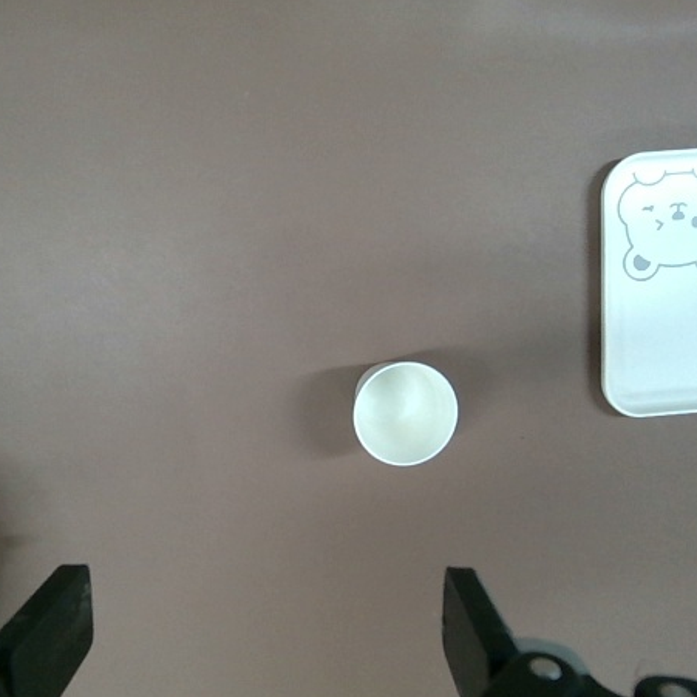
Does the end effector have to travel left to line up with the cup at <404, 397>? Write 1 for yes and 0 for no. 0
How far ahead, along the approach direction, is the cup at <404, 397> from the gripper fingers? approx. 35.9 cm
